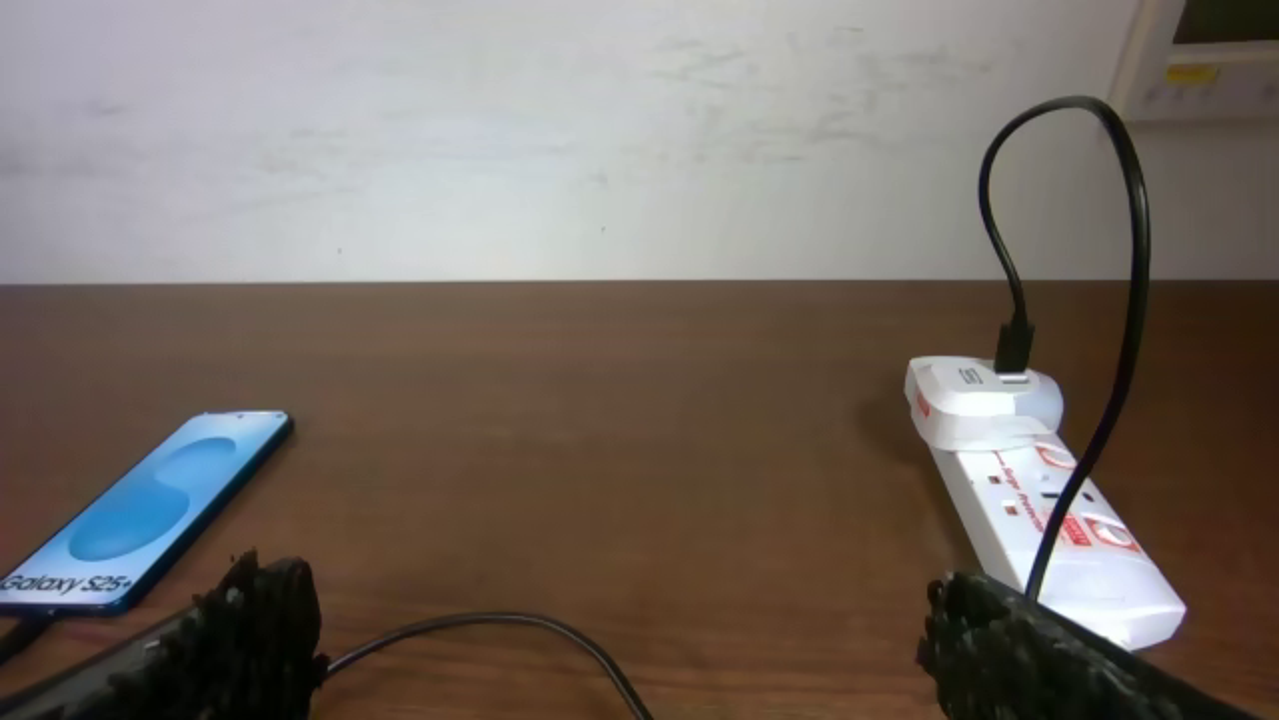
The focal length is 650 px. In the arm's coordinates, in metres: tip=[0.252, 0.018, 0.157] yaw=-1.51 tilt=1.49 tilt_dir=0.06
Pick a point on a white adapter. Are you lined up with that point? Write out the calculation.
White adapter: pixel (980, 411)
Going straight down, the gripper lands: below the image
Error right in the image ≈ 0.171 m
Error up in the image ≈ 0.211 m
Image right, in the arm's axes = (cos(yaw), sin(yaw)) = (cos(-1.51), sin(-1.51)) = (0.061, -0.998)
Image up, in the arm's axes = (-sin(yaw), cos(yaw)) = (0.998, 0.061)
Move = error right × image right + error up × image up = 0.171 × (0.061, -0.998) + 0.211 × (0.998, 0.061) = (0.221, -0.158) m
Target = tip + move = (0.252, 0.018) + (0.221, -0.158) = (0.473, -0.140) m
Distance to move = √(0.221² + (-0.158)²) = 0.272 m
Lined up (within 0.02 m)? 0.272 ≥ 0.02, so no
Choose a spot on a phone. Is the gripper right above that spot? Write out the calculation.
Phone: pixel (100, 563)
Going straight down, the gripper lands: below the image
Error right in the image ≈ -0.278 m
Error up in the image ≈ 0.164 m
Image right, in the arm's axes = (cos(yaw), sin(yaw)) = (cos(-1.51), sin(-1.51)) = (0.061, -0.998)
Image up, in the arm's axes = (-sin(yaw), cos(yaw)) = (0.998, 0.061)
Move = error right × image right + error up × image up = -0.278 × (0.061, -0.998) + 0.164 × (0.998, 0.061) = (0.147, 0.287) m
Target = tip + move = (0.252, 0.018) + (0.147, 0.287) = (0.399, 0.305) m
Distance to move = √(0.147² + 0.287²) = 0.322 m
Lined up (within 0.02 m)? 0.322 ≥ 0.02, so no
